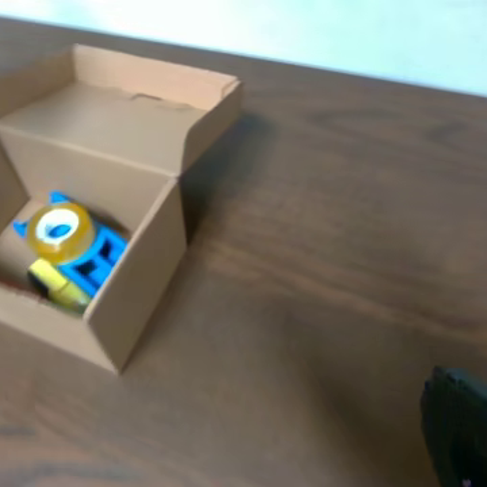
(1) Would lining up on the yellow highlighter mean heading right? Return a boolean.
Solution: False
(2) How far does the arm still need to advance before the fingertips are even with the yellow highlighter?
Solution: 24.9 cm.
